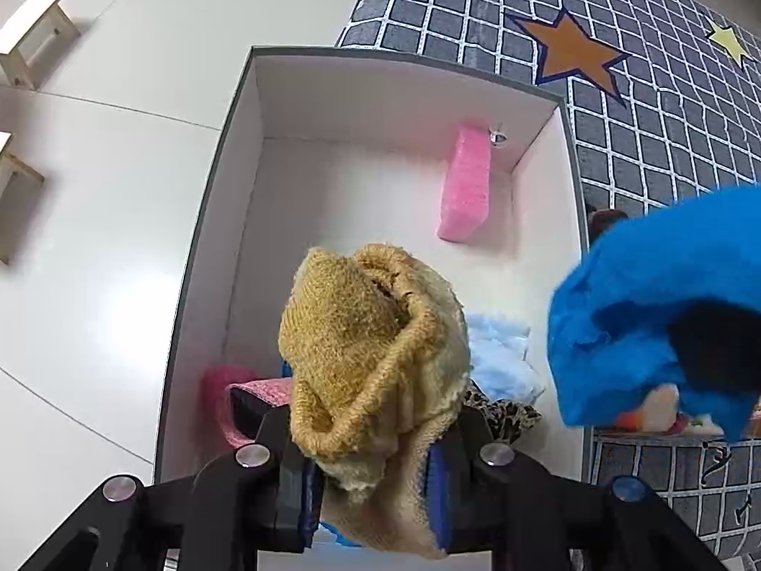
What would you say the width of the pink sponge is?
0.033 metres.
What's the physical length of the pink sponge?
0.087 metres.
